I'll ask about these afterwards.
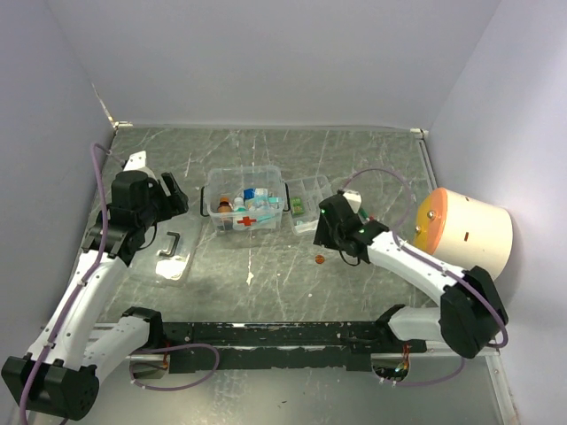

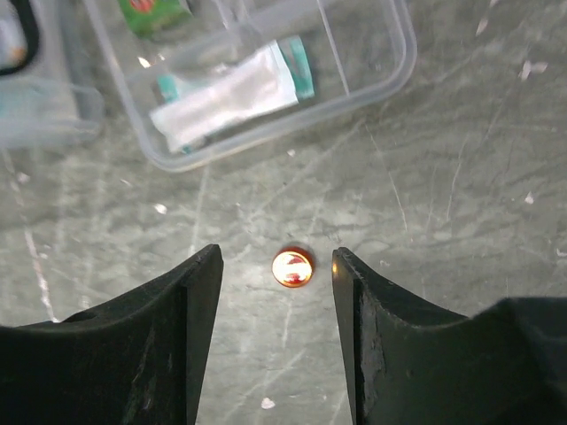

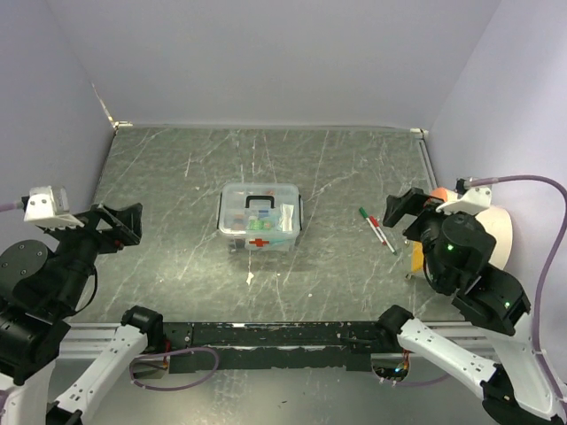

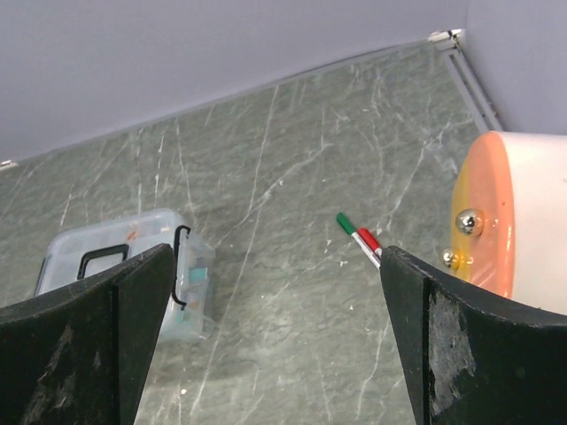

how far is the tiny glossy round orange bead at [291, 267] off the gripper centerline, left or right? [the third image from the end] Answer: 0.4 cm to the right
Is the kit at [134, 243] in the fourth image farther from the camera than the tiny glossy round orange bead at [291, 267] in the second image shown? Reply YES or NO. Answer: YES
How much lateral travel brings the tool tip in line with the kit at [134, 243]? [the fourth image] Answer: 21.1 cm to the left
